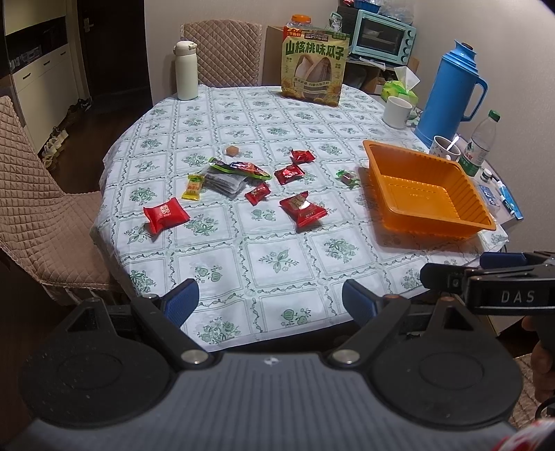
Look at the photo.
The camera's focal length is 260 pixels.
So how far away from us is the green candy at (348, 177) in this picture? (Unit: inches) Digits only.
19.3
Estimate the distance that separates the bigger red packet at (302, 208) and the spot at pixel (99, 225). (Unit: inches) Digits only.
14.3
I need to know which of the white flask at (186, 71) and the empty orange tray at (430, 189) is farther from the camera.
white flask
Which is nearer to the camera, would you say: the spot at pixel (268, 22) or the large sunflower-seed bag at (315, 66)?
large sunflower-seed bag at (315, 66)
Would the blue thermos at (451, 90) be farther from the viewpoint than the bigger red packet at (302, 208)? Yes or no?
yes
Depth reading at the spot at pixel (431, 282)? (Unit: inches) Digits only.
6.2
